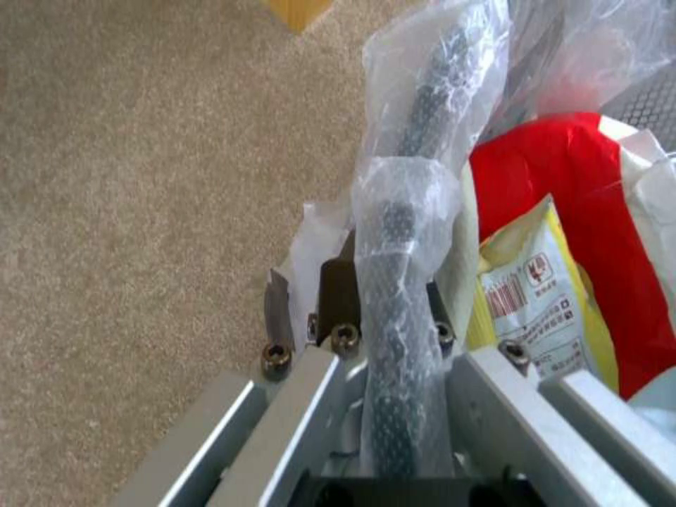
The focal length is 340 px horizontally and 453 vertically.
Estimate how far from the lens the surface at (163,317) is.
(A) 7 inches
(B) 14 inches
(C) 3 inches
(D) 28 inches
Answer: B
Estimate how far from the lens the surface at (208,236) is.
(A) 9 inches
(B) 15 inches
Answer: B
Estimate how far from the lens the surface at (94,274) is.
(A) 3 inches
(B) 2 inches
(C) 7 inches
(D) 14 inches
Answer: D
